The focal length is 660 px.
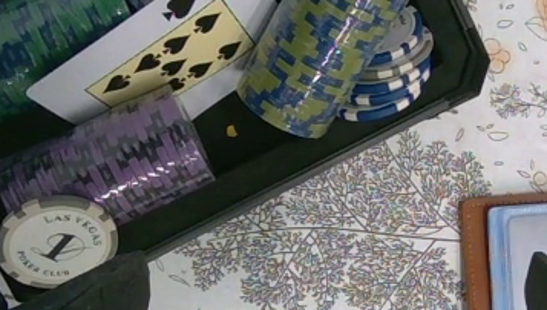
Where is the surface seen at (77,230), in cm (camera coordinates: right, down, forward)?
(-6.7, 2.7, 23.6)

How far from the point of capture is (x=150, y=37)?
0.235 metres

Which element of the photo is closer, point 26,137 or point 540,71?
point 26,137

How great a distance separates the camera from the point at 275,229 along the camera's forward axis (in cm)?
31.0

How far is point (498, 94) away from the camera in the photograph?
32.6 cm

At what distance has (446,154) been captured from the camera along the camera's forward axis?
0.321m

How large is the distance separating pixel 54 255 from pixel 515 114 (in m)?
0.225

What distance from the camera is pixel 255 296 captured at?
308 millimetres

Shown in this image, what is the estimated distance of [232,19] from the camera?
0.245 meters

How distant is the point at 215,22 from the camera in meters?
0.242

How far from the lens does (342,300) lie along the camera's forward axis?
0.312m

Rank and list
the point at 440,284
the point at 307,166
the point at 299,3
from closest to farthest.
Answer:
the point at 299,3
the point at 307,166
the point at 440,284

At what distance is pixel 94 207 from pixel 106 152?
1.9cm

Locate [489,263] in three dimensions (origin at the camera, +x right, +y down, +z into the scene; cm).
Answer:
(10.8, 5.4, 31.7)

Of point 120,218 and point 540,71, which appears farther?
point 540,71

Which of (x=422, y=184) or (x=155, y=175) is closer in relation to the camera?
(x=155, y=175)

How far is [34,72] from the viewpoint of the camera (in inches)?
9.31

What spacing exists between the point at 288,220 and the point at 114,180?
100 mm

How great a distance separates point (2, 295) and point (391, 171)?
17.6 cm

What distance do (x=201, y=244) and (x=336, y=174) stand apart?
0.071 meters

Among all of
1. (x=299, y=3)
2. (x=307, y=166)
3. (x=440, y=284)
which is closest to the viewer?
(x=299, y=3)

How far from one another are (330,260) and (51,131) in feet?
0.448

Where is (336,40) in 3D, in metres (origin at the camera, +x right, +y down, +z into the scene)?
(0.022, -0.039, 0.229)
